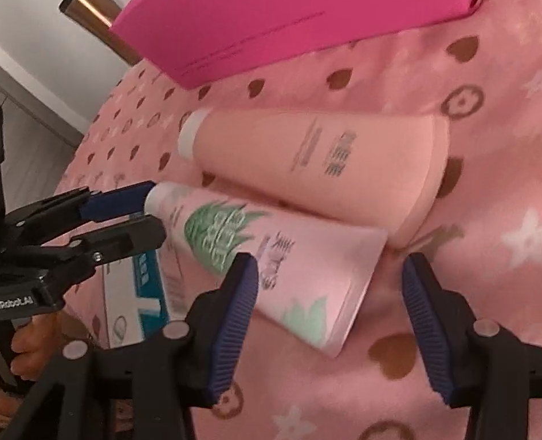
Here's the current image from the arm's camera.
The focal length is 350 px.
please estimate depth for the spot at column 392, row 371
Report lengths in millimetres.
Approximately 109 millimeters.
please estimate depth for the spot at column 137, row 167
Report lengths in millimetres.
Approximately 330 millimeters.
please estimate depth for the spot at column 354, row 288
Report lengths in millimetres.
Approximately 127 millimeters.
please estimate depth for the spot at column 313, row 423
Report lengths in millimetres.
Approximately 121 millimeters.
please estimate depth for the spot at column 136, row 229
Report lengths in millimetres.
Approximately 175 millimeters.
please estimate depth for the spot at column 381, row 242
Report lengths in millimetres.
Approximately 129 millimeters.
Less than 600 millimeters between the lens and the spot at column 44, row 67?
No.
